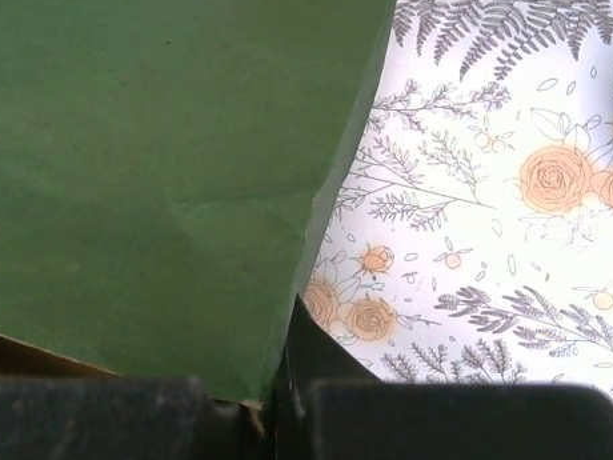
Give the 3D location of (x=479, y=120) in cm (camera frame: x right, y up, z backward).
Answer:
(10.7, 6.8, -32.9)

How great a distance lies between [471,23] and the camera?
32.9 cm

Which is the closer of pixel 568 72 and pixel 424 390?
pixel 424 390

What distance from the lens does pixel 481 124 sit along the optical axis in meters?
0.329

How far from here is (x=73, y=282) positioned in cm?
10.1

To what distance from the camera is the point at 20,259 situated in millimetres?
104

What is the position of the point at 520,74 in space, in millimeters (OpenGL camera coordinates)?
(131, 96, -325)

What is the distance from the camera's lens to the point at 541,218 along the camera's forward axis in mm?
324

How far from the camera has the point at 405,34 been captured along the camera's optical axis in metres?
0.335

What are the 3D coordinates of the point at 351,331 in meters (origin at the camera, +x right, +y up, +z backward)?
(0.029, -0.066, -0.344)

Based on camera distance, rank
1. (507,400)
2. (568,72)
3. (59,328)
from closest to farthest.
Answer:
1. (507,400)
2. (59,328)
3. (568,72)

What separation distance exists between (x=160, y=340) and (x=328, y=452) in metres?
0.066

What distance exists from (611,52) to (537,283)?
14.4 cm

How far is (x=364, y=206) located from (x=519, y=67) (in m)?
0.126

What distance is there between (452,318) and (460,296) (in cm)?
1.4

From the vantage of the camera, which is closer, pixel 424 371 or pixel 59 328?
pixel 59 328

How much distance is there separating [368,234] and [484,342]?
9.8cm

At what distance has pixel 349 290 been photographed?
0.344 meters

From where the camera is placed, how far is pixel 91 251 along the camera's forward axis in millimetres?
106

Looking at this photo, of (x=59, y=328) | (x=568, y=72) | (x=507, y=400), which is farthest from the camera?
(x=568, y=72)

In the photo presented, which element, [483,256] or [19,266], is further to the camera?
[483,256]

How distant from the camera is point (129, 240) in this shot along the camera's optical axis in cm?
10.9
